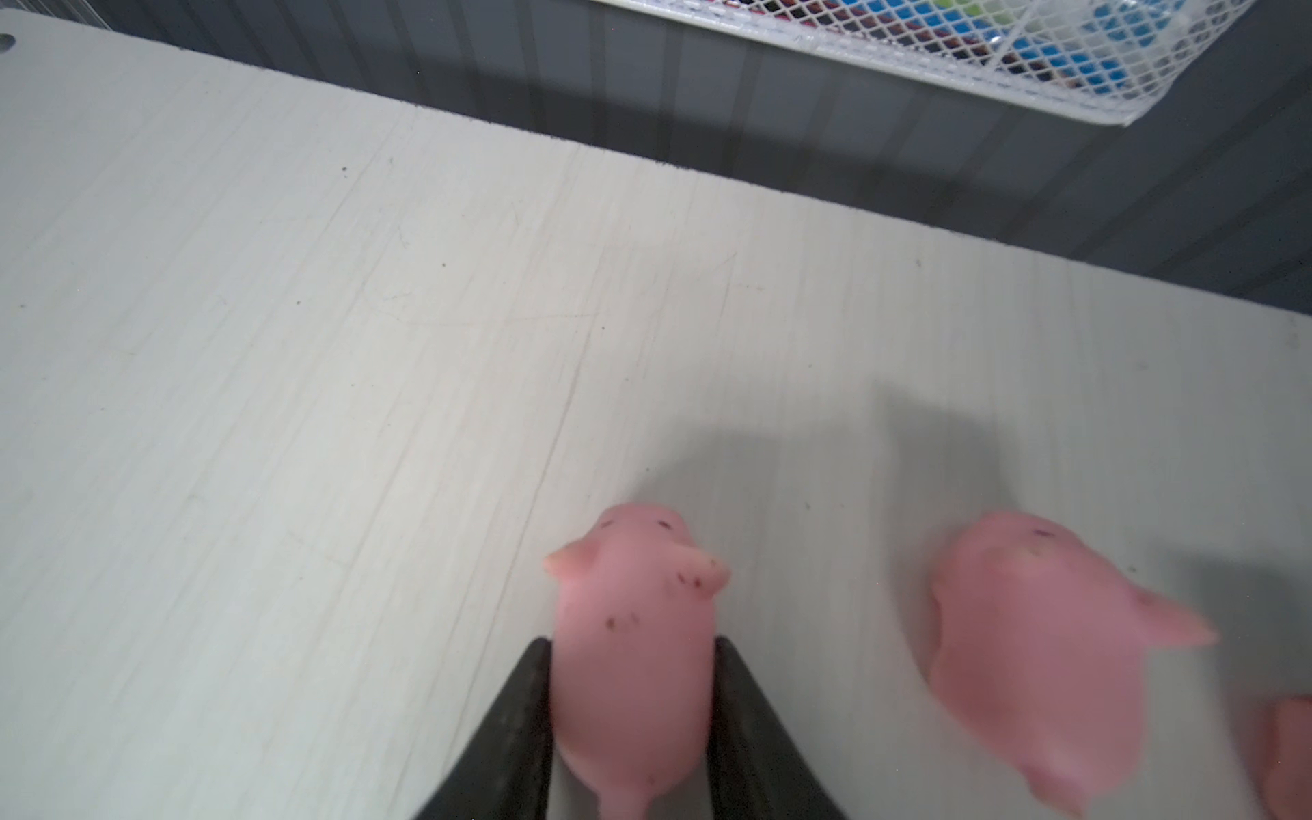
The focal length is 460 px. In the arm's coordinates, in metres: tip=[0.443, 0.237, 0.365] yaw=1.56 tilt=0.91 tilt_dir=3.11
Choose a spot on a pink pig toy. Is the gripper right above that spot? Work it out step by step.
Pink pig toy: at (639, 582)
Spot straight below the gripper: (627, 662)
Offset right in the image ≈ 0.002 m
Offset up in the image ≈ 0.013 m
Image right, in the arm's axes = (cos(yaw), sin(yaw)) = (cos(1.56), sin(1.56)) = (0.011, 1.000)
Image up, in the arm's axes = (-sin(yaw), cos(yaw)) = (-1.000, 0.011)
Move = offset right × image right + offset up × image up = 0.002 × (0.011, 1.000) + 0.013 × (-1.000, 0.011) = (-0.013, 0.002) m
Target = tip + move = (0.443, 0.237) + (-0.013, 0.002) = (0.430, 0.239) m
Distance to move = √((-0.013)² + 0.002²) = 0.013 m
Lined up (within 0.02 m)? 0.013 < 0.02, so yes
